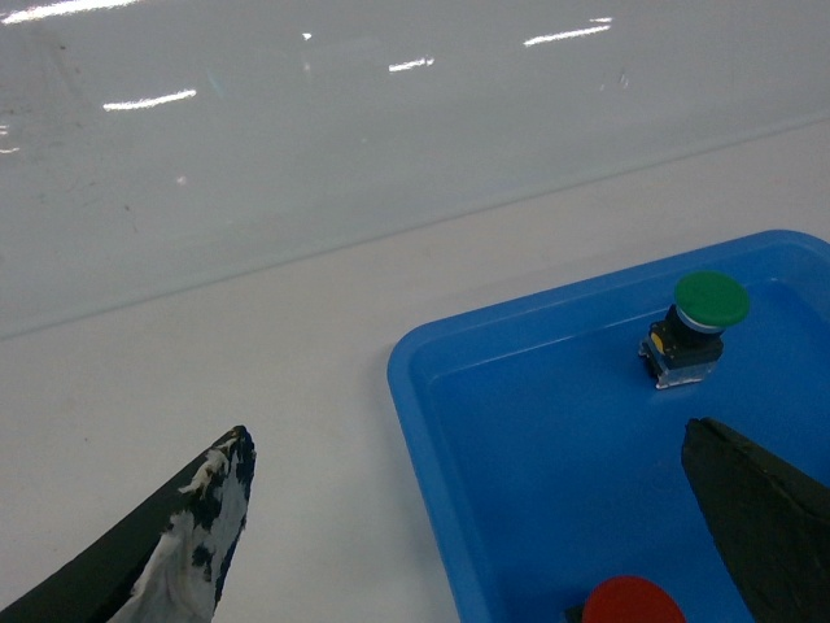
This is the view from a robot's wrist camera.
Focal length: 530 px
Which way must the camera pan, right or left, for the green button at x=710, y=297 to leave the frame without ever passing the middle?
Left.
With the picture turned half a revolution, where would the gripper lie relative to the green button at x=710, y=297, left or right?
Right.
